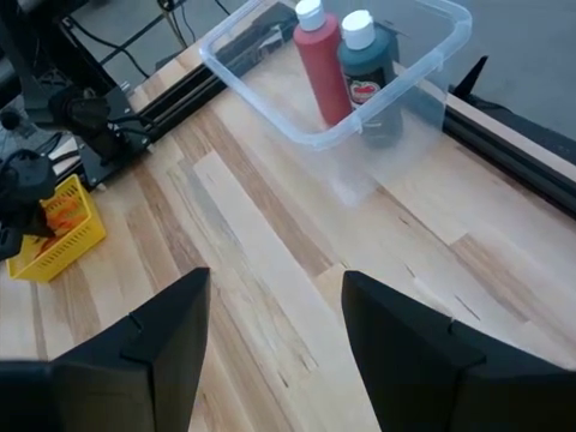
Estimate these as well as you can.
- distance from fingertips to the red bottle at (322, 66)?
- The distance separating the red bottle at (322, 66) from the fingertips is 38 cm.
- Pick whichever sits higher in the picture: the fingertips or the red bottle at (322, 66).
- The red bottle at (322, 66) is higher in the picture.
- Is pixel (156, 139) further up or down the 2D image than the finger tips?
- Pixel (156, 139) is further up in the 2D image.
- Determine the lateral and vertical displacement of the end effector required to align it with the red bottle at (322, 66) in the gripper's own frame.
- To line the gripper up with the red bottle at (322, 66) in its own frame, it should move 8 cm to the right and 6 cm up.
